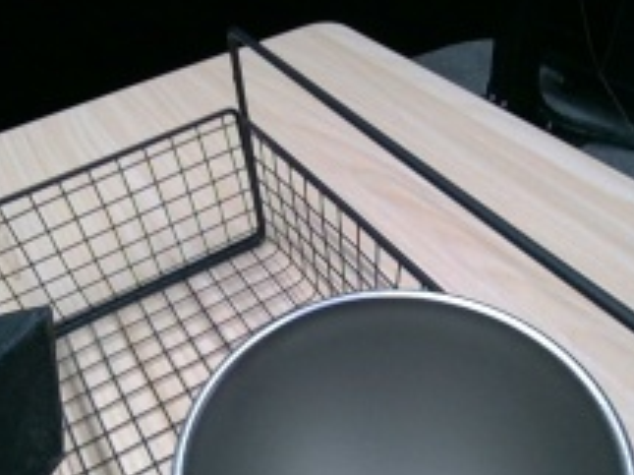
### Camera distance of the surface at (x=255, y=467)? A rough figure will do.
Close to 6 inches.

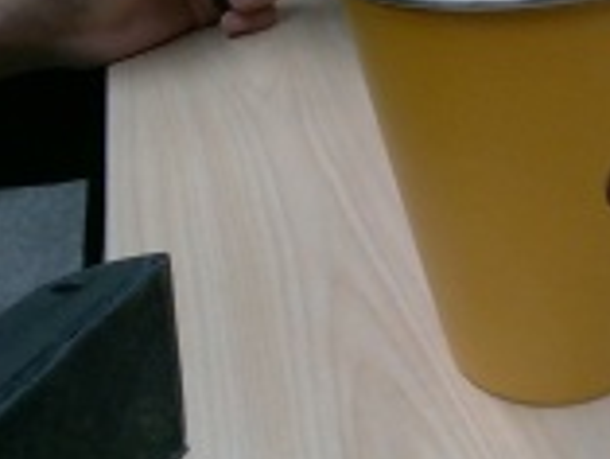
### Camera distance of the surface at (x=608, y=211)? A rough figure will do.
Close to 6 inches.

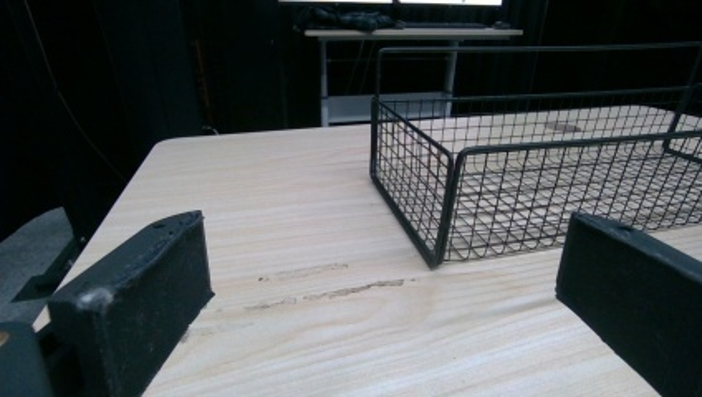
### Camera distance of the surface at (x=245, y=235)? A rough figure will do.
Close to 10 inches.

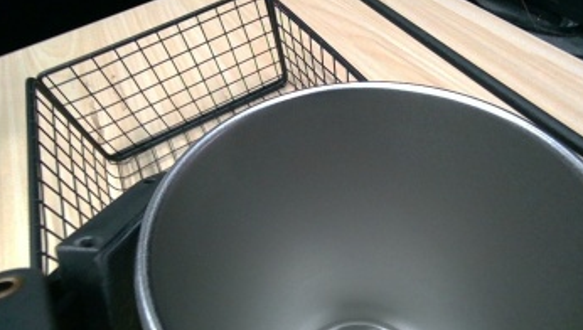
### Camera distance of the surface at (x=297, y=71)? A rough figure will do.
Close to 12 inches.

